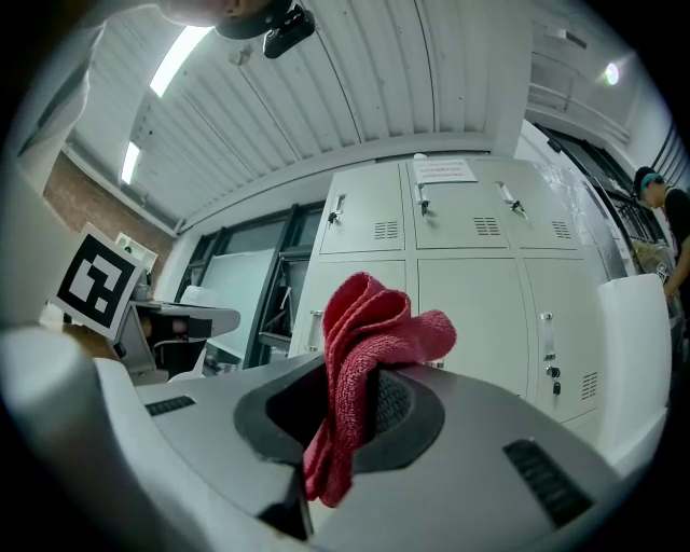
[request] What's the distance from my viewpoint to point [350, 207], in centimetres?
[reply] 55.8cm.
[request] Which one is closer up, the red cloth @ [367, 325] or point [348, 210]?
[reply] The red cloth @ [367, 325].
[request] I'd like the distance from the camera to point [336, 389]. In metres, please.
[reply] 0.076m.
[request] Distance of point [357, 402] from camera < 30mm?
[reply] No.
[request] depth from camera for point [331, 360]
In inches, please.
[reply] 3.1in.
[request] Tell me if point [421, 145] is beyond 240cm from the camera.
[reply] No.
